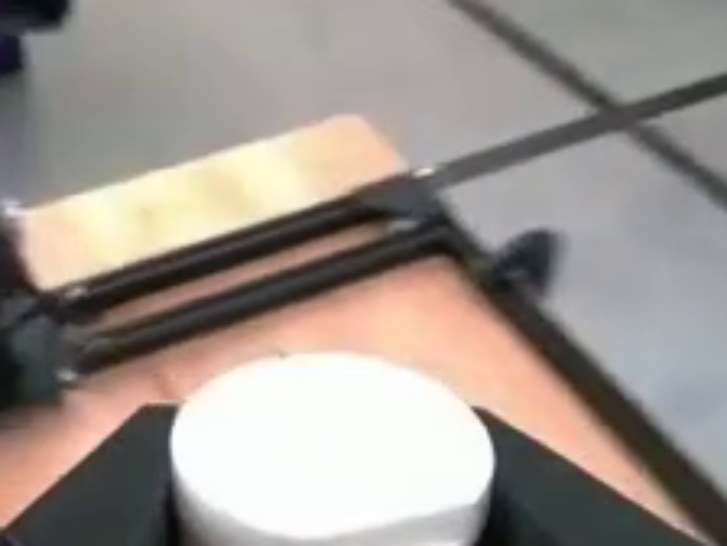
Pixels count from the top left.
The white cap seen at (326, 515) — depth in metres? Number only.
0.08
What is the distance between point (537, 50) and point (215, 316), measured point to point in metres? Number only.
2.11
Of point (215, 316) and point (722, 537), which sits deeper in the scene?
point (215, 316)
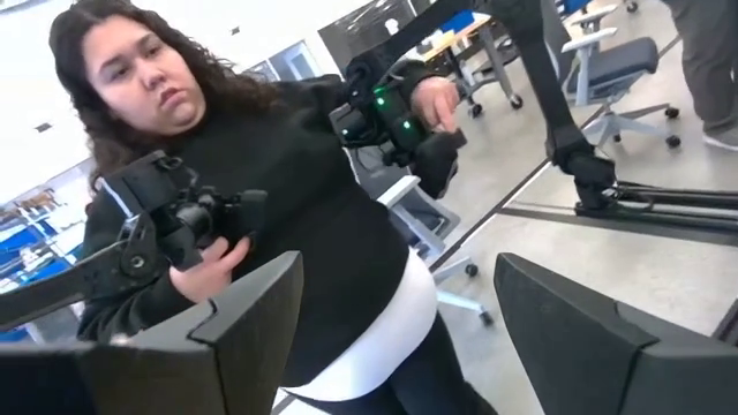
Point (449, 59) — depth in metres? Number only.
3.79
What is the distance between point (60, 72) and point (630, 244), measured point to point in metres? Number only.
2.01
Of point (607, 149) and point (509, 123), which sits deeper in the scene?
point (509, 123)
